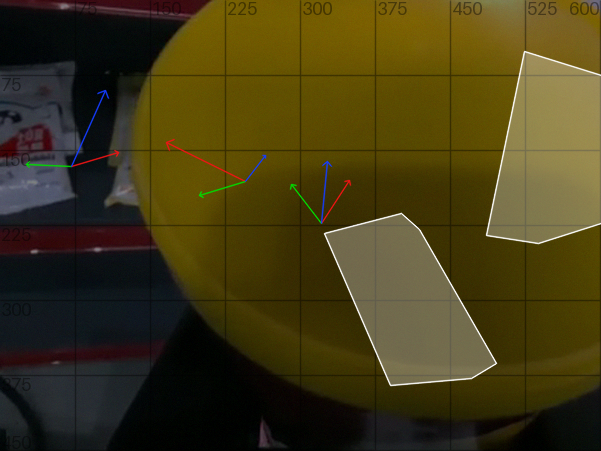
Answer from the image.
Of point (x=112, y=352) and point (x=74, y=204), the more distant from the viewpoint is point (x=112, y=352).
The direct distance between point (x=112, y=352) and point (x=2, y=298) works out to 24.3 cm.
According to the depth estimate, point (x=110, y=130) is 80.2 cm from the camera.
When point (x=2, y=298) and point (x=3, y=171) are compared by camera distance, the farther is point (x=2, y=298).
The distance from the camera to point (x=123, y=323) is 104.4 cm.
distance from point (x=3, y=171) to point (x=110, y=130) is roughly 16.3 cm
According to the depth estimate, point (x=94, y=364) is 107.9 cm from the camera.
